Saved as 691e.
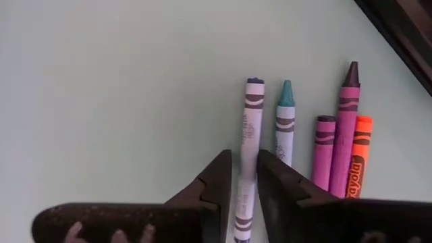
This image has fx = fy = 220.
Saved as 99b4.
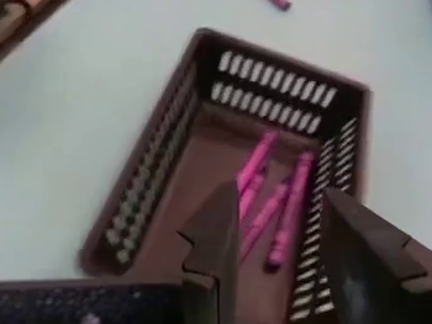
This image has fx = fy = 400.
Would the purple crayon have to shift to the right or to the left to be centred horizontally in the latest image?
left

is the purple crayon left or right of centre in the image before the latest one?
right

